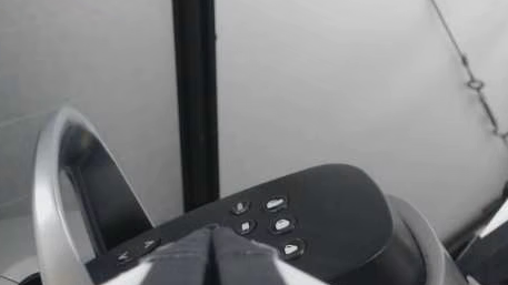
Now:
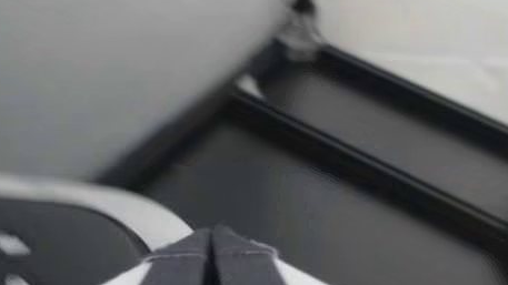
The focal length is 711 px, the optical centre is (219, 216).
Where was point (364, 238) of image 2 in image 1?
out of view
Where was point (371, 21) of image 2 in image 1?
out of view
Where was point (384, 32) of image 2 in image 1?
out of view
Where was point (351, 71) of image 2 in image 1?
out of view
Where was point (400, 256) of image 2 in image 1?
out of view
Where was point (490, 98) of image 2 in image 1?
out of view
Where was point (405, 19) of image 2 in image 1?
out of view
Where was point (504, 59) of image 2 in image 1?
out of view
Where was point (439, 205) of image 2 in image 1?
out of view
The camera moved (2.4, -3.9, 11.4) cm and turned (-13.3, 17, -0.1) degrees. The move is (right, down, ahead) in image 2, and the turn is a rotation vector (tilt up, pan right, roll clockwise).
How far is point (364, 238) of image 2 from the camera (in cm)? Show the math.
Same point in image 1: out of view, so can't triangulate
Depth by eye ≈ 66.1 cm
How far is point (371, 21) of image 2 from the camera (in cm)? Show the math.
Same point in image 1: out of view, so can't triangulate
Depth by eye ≈ 89.7 cm
